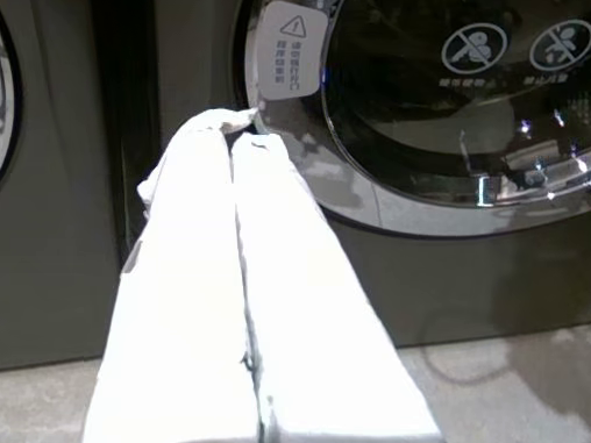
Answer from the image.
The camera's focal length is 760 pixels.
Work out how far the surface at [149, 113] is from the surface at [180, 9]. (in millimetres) approximately 154 millimetres
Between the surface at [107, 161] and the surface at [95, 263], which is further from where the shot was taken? the surface at [95, 263]
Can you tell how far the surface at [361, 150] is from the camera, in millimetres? approximately 740 millimetres
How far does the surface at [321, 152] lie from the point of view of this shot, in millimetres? approximately 725 millimetres
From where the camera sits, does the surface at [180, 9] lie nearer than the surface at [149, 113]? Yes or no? yes
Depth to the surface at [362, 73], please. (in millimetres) approximately 673 millimetres
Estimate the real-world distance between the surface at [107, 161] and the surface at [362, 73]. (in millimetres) approximately 265 millimetres
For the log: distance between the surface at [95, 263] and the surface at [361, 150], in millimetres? approximately 338 millimetres
